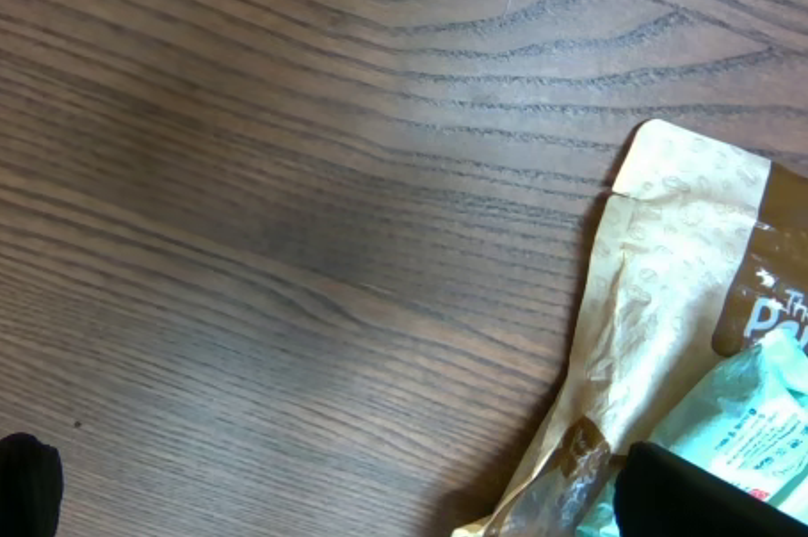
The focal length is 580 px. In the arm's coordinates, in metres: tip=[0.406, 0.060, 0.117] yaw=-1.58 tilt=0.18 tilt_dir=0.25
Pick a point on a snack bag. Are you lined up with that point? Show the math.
Snack bag: pixel (741, 255)
Spot straight below the gripper: (342, 264)
Error right in the image ≈ 0.132 m
Error up in the image ≈ 0.011 m
Image right, in the arm's axes = (cos(yaw), sin(yaw)) = (cos(-1.58), sin(-1.58)) = (-0.009, -1.000)
Image up, in the arm's axes = (-sin(yaw), cos(yaw)) = (1.000, -0.009)
Move = error right * image right + error up * image up = 0.132 * (-0.009, -1.000) + 0.011 * (1.000, -0.009) = (0.010, -0.132) m
Target = tip + move = (0.406, 0.060) + (0.010, -0.132) = (0.416, -0.072) m
Distance to move = sqrt(0.010^2 + (-0.132)^2) = 0.132 m
Lined up (within 0.02 m)? 0.132 >= 0.02, so no
